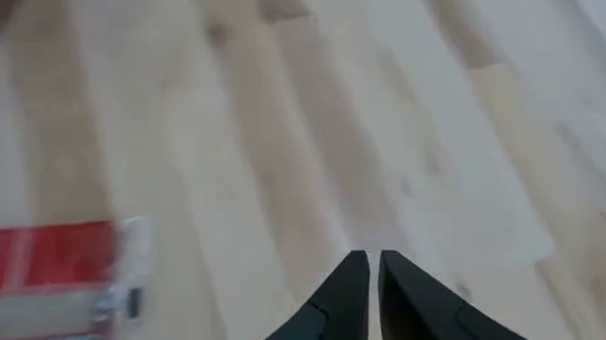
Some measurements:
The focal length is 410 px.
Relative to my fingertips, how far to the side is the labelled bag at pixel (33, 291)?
The lateral move that lines the hand up with the labelled bag at pixel (33, 291) is 18 cm to the left.
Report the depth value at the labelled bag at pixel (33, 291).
The z-distance from the camera to the labelled bag at pixel (33, 291) is 23 cm.
